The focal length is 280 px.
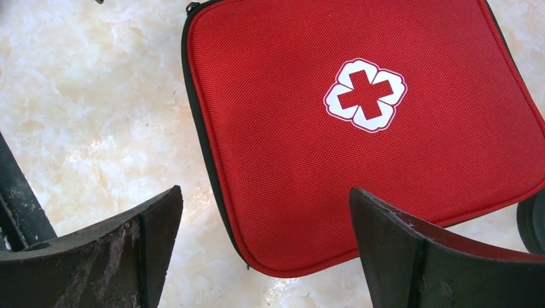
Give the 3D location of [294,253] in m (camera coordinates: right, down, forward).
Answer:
(0.015, 0.067, 0.191)

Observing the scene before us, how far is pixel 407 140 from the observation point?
209 mm

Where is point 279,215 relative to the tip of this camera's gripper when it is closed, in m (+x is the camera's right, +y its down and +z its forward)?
(0.009, 0.021, 0.047)

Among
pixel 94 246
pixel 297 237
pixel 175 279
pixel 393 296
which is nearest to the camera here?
pixel 94 246

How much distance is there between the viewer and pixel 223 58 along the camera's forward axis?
21.6cm

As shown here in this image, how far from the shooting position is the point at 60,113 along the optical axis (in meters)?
0.30

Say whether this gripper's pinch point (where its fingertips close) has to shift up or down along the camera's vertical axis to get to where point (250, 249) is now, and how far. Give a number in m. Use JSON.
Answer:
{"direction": "down", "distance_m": 0.043}

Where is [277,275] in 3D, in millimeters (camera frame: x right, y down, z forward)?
(4, 84, 195)

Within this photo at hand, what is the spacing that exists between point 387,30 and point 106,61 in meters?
0.29

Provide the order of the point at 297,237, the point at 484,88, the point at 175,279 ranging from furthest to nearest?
the point at 175,279, the point at 484,88, the point at 297,237

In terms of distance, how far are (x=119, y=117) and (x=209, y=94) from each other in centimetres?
15.0

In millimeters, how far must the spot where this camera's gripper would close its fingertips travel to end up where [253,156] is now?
58

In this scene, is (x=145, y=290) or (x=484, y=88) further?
(x=484, y=88)

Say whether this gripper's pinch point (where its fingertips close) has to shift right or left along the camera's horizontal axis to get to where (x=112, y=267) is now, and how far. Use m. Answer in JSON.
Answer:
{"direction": "left", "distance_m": 0.044}

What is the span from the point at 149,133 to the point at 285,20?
0.18m

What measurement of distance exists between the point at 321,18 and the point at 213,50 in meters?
0.09

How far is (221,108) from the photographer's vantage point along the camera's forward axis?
0.21 m

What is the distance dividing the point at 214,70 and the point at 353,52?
0.363 feet

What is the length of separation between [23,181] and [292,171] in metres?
0.29

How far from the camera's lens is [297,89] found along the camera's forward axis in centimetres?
21.4

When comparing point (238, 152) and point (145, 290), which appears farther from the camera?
point (238, 152)

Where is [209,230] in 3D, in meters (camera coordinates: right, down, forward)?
(-0.065, 0.077, 0.285)

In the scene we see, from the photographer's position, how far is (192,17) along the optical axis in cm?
22.3

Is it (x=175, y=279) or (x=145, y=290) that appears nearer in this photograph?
(x=145, y=290)

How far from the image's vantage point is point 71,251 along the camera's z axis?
6.7 centimetres

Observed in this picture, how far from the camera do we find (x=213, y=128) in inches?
8.13

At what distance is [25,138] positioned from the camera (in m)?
0.29
